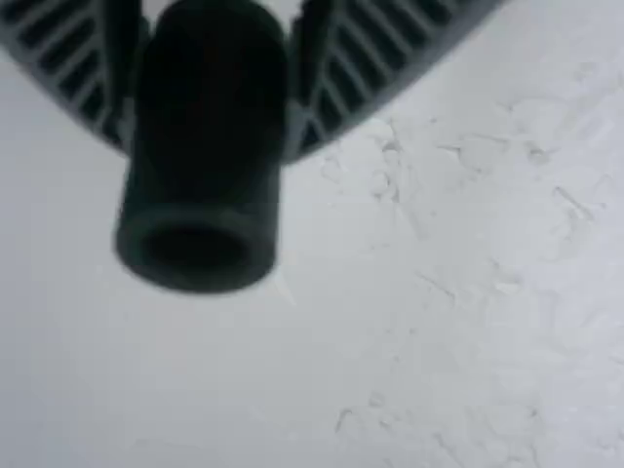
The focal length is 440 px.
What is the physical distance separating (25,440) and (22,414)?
0.050ft

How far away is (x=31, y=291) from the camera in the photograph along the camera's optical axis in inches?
10.01

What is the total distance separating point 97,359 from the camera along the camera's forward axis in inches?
9.91

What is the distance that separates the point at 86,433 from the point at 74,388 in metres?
0.027

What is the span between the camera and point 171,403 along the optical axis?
0.248 meters

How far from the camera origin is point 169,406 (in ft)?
0.814

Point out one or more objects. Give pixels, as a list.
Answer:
- sleeve (201, 205)
- white sheet (468, 292)

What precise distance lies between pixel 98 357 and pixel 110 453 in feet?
0.183

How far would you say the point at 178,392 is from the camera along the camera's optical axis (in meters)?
0.247

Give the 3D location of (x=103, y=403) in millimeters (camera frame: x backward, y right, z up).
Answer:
(-252, -115, -100)

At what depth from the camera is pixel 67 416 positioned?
0.834 ft

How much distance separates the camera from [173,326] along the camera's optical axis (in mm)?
247

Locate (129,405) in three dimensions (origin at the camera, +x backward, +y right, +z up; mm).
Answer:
(-250, -100, -100)

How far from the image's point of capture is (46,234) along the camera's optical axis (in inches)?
9.90

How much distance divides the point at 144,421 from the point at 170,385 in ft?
0.085
